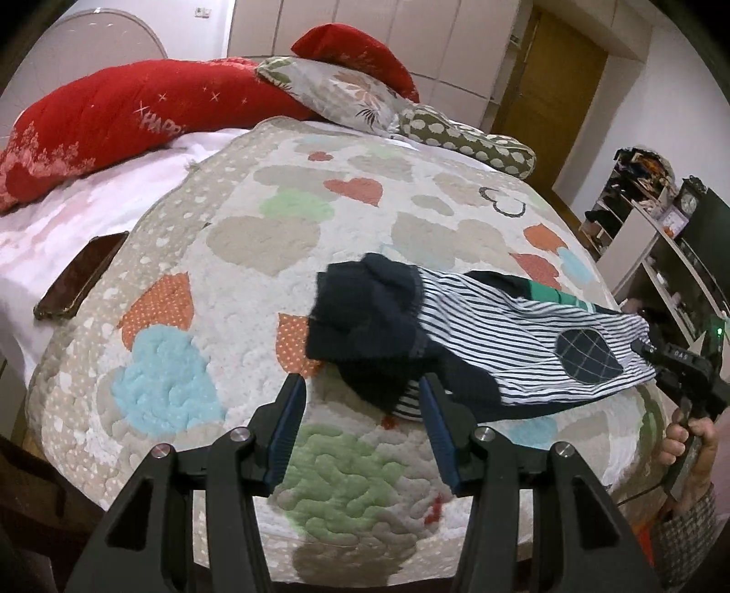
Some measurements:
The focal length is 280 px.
what depth is pixel 510,472 at
A rough figure will do.
Answer:
~6 cm
How far apart, point to point, are pixel 314,156 and pixel 517,261? A rough figure will do.
Answer:
~39 cm
What's the depth of pixel 312,136 in this frame? A rough figure will do.
Answer:
~53 cm
Quick one: depth of pixel 246,241? A rough figure will do.
Answer:
~28 cm
